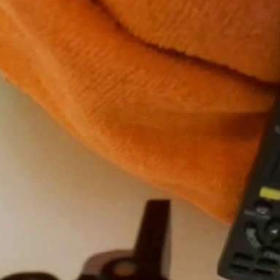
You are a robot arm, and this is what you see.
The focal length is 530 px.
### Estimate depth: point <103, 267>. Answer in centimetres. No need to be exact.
From the viewpoint of this photo, point <103, 267> is 12 centimetres away.

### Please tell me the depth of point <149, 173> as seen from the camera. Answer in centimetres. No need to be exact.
Point <149, 173> lies at roughly 20 centimetres from the camera.

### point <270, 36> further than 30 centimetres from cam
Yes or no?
no

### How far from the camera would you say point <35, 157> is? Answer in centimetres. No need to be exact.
From where the picture was taken, point <35, 157> is about 27 centimetres away.

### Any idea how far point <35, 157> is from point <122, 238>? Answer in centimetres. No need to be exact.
The vector from point <35, 157> to point <122, 238> has a length of 6 centimetres.

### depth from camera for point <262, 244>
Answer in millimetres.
The range from the camera to point <262, 244> is 191 millimetres.

